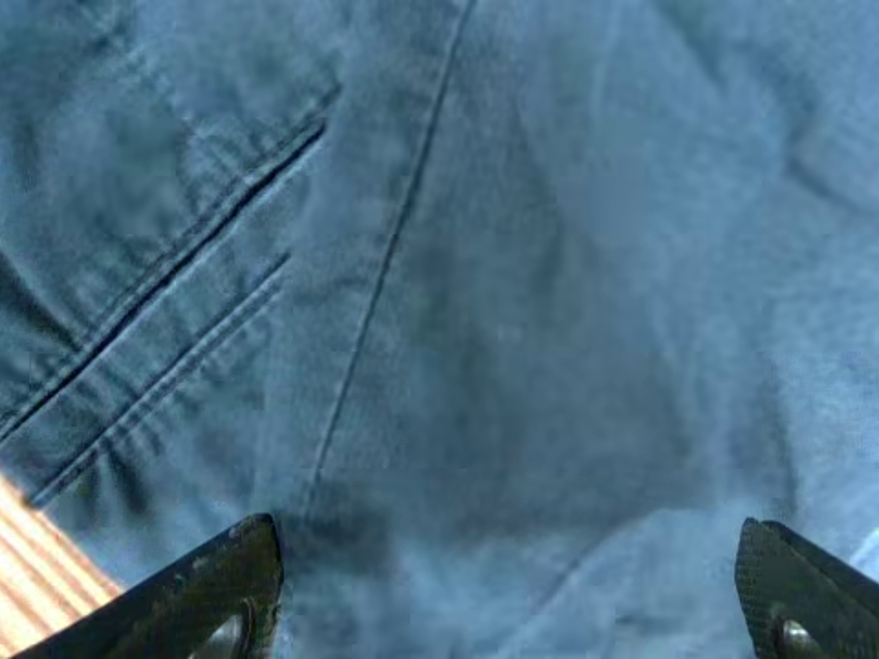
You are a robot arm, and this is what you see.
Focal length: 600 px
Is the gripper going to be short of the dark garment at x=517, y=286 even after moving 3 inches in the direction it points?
no

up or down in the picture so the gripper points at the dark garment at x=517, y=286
That's a move up.

